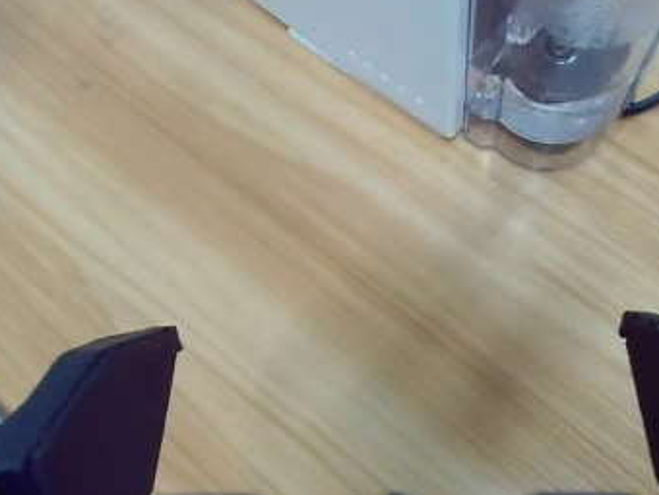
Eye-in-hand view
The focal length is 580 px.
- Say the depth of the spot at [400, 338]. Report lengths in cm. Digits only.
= 29.6
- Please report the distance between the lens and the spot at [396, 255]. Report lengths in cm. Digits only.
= 31.5
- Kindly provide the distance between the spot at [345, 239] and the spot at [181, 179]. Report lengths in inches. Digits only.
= 4.1
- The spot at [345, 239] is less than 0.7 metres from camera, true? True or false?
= true
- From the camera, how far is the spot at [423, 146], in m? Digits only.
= 0.339
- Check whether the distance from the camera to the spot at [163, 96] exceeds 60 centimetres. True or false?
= false
